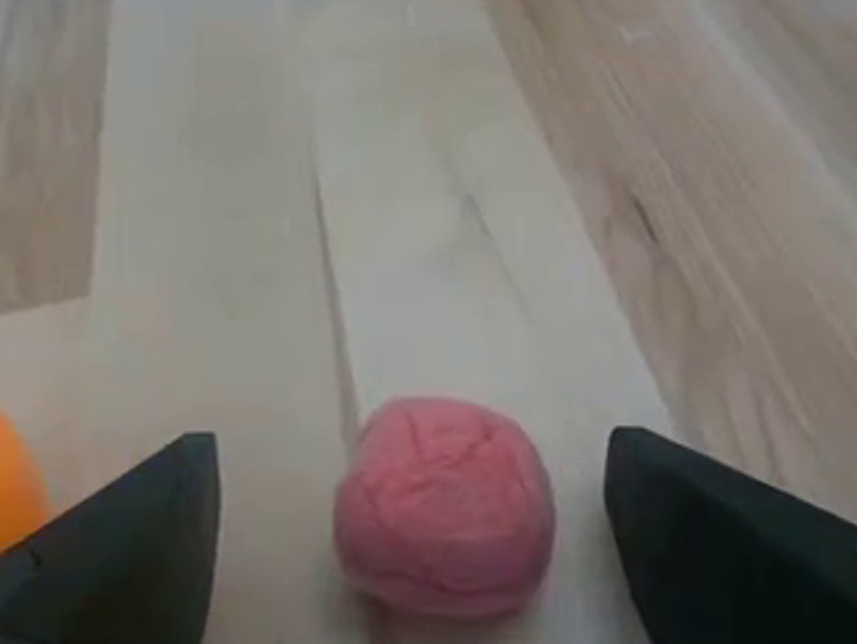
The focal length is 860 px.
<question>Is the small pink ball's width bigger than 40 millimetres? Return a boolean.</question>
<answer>false</answer>
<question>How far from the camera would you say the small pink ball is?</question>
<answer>93 millimetres</answer>
